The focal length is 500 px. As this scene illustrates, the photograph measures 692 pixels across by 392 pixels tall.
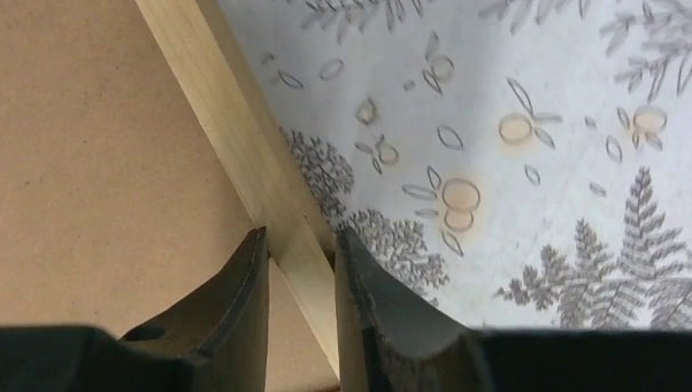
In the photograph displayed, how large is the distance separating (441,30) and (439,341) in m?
0.091

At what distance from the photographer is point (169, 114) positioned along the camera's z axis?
0.142 metres

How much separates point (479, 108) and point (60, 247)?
0.141 m

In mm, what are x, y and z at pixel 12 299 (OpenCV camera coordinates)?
(-120, 37, 169)

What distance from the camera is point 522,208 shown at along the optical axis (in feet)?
0.491

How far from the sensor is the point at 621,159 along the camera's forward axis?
14.2 cm

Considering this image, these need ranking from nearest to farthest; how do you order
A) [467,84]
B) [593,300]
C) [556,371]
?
[556,371], [467,84], [593,300]

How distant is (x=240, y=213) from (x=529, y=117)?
0.088 meters

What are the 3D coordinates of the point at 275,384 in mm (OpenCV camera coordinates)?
(-25, 65, 173)

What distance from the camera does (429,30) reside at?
0.133 metres

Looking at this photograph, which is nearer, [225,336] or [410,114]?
[225,336]

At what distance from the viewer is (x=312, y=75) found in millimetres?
140

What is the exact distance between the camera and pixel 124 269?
16.2cm

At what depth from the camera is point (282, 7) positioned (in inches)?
5.27

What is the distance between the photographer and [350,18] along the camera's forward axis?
13.4cm

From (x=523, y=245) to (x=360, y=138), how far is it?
59mm

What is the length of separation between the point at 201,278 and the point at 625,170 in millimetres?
131

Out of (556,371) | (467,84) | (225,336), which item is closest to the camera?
(556,371)

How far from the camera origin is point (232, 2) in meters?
0.134

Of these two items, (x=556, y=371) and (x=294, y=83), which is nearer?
(x=556, y=371)

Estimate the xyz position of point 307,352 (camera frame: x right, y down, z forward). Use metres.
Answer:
(-0.013, 0.052, 0.168)

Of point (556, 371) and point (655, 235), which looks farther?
point (655, 235)

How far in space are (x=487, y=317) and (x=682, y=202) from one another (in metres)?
0.064
